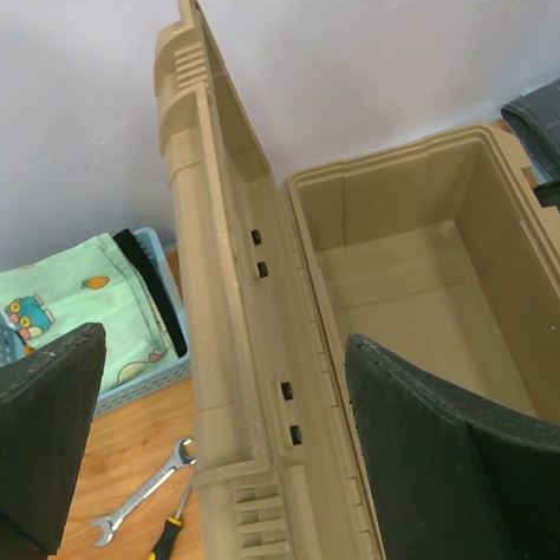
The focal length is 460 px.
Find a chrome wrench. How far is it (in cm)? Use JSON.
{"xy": [178, 460], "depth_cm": 58.2}
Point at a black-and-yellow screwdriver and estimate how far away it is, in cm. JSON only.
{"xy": [171, 531], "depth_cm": 54.0}
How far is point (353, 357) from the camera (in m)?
0.138
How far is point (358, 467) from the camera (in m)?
0.379
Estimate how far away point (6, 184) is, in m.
0.551
